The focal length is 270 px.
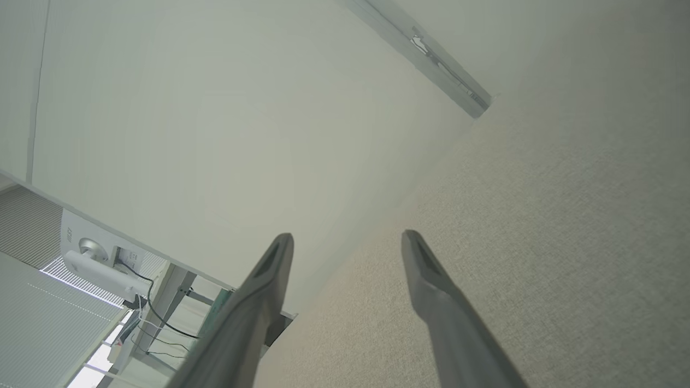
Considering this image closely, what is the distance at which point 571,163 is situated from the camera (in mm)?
237

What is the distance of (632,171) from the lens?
0.622 ft

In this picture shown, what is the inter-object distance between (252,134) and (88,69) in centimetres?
44.6

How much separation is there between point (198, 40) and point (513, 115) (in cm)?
70.6

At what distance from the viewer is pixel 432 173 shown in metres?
0.465

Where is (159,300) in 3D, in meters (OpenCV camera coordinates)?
(-0.795, 0.453, 1.097)

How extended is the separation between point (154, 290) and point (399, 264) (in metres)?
1.158

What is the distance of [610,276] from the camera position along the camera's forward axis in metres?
0.164

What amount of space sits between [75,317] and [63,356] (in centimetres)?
29.7

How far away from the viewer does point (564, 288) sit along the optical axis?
0.594ft

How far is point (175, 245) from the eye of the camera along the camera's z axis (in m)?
0.927

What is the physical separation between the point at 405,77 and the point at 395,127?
0.120 m

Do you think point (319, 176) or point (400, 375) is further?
point (319, 176)

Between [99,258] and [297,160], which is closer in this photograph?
[297,160]

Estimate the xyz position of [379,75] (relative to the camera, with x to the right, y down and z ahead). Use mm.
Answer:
(86, -292, 691)

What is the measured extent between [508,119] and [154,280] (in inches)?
55.58

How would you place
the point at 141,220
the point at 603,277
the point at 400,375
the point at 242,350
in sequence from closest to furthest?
1. the point at 242,350
2. the point at 603,277
3. the point at 400,375
4. the point at 141,220

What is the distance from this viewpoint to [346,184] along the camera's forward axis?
0.815 metres

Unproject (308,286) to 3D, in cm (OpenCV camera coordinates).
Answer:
(-13.9, 35.5, 99.9)

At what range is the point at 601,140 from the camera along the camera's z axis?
227 millimetres

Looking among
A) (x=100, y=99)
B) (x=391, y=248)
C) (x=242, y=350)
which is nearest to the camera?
(x=242, y=350)

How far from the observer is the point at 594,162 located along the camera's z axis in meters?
0.220

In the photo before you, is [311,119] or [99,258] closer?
[311,119]
